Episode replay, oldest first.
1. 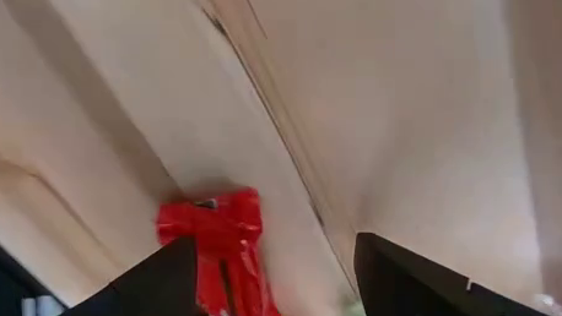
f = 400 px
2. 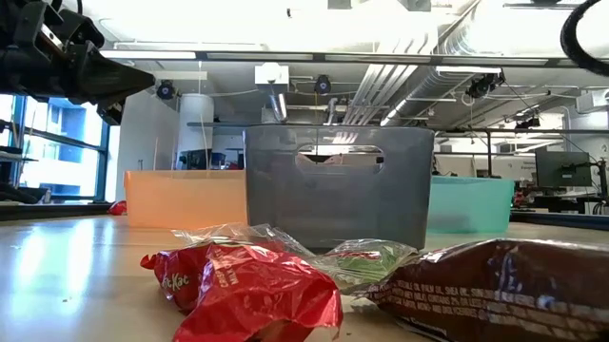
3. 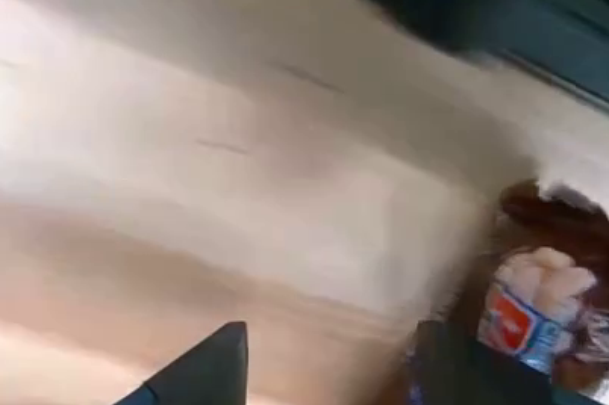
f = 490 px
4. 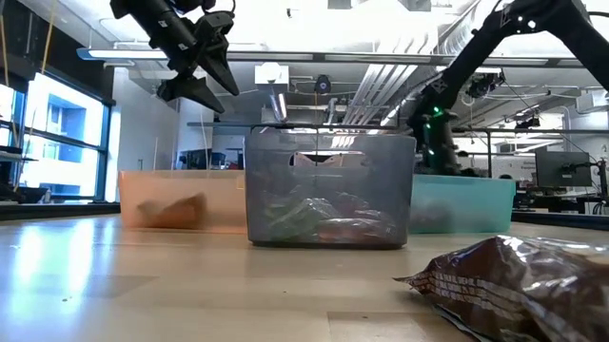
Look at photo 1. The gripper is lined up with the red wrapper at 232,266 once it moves 14 millimetres left and 9 millimetres down.
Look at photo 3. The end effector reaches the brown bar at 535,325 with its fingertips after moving 40 millimetres right, 7 millimetres up and 4 millimetres back.
